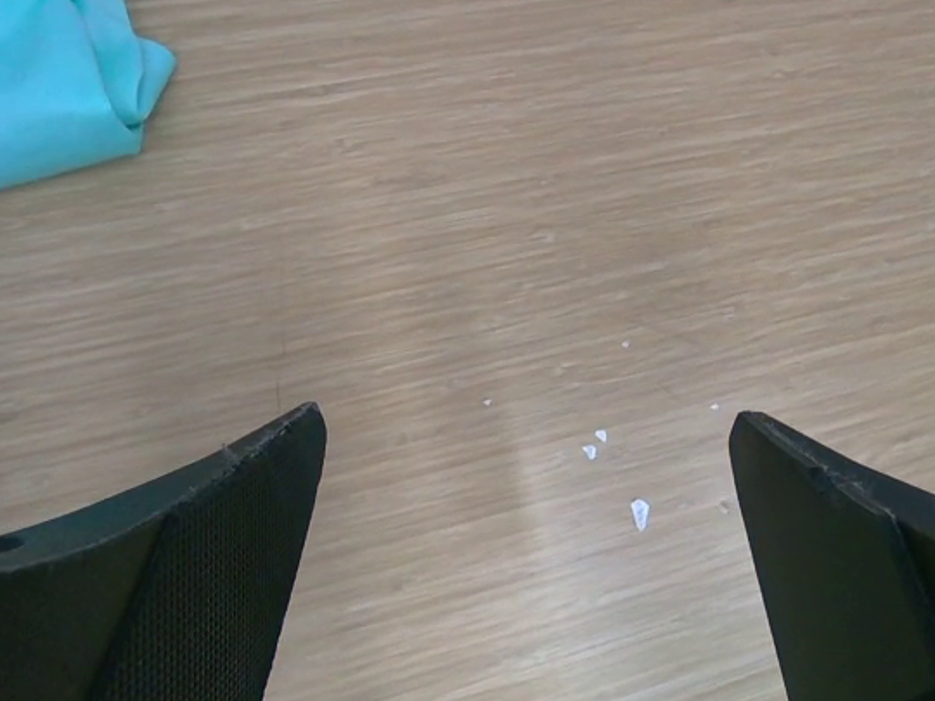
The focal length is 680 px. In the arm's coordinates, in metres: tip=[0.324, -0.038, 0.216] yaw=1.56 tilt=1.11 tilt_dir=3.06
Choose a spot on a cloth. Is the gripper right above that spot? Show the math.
Cloth: pixel (80, 83)
Going straight down, the gripper lands at: (487, 462)
Offset right in the image ≈ -0.192 m
Offset up in the image ≈ 0.168 m
Image right, in the arm's axes = (cos(yaw), sin(yaw)) = (cos(1.56), sin(1.56)) = (0.011, 1.000)
Image up, in the arm's axes = (-sin(yaw), cos(yaw)) = (-1.000, 0.011)
Move = offset right × image right + offset up × image up = -0.192 × (0.011, 1.000) + 0.168 × (-1.000, 0.011) = (-0.170, -0.190) m
Goal = tip + move = (0.324, -0.038) + (-0.170, -0.190) = (0.154, -0.228) m
Distance to move = √((-0.170)² + (-0.190)²) = 0.255 m
Lined up (within 0.02 m)? 0.255 ≥ 0.02, so no
